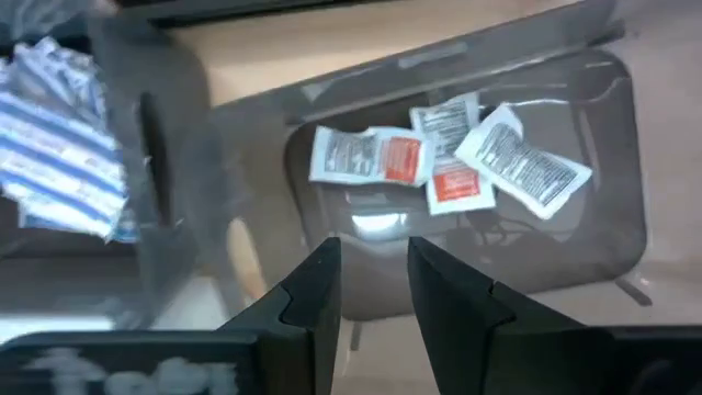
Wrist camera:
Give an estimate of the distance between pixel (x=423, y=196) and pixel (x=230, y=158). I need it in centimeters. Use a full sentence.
The straight-line distance between pixel (x=423, y=196) and pixel (x=230, y=158) is 10.8 centimeters.
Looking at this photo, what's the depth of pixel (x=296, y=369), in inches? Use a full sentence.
Pixel (x=296, y=369) has a depth from the camera of 1.9 inches.
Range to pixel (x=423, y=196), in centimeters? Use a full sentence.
The range from the camera to pixel (x=423, y=196) is 19.4 centimeters.
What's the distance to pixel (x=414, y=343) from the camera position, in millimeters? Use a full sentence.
Seen from the camera, pixel (x=414, y=343) lies at a depth of 215 millimeters.
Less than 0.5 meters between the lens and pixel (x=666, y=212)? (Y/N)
Y
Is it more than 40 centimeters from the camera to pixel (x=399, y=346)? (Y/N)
N
